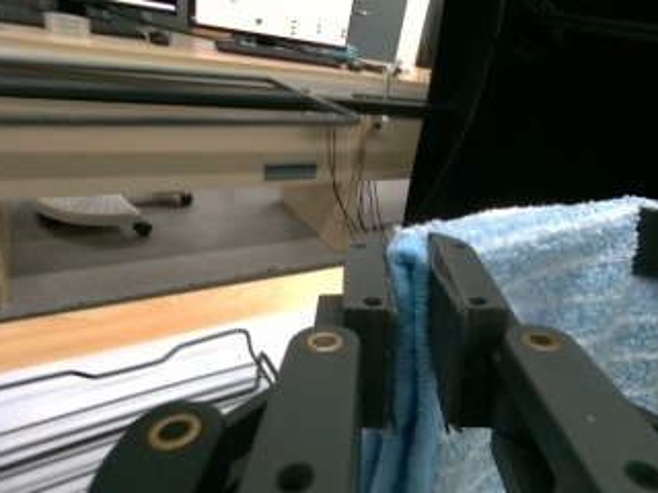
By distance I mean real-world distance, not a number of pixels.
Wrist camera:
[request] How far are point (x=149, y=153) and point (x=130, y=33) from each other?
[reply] 0.36 meters
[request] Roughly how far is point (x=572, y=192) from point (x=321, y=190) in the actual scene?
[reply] 0.99 meters
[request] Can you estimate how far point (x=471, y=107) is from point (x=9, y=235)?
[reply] 1.64 meters
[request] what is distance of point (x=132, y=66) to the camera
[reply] 1.20 meters
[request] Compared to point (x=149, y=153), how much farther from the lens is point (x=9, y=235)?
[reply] 0.25 meters
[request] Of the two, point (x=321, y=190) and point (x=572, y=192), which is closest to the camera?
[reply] point (x=572, y=192)
